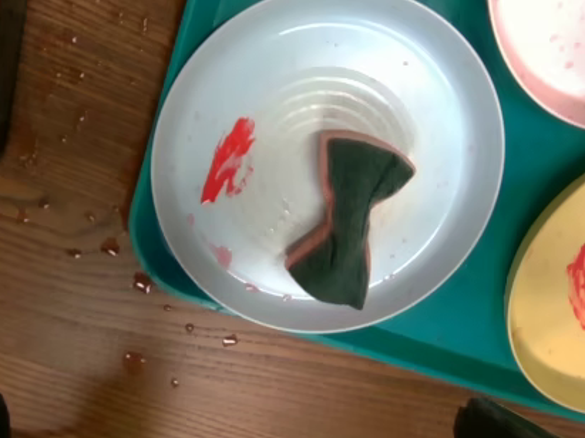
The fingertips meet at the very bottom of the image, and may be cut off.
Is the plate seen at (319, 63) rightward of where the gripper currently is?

yes

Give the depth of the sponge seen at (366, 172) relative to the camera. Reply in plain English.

23.3 cm or so.

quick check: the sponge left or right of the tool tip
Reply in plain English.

It's right for the sponge.

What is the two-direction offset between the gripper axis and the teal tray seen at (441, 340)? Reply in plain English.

Move 13.9 cm right and 11.4 cm down.

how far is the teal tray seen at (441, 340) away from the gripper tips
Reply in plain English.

approx 25.4 cm

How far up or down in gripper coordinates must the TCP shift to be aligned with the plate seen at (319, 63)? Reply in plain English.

It's 5.6 cm up in the gripper's frame.

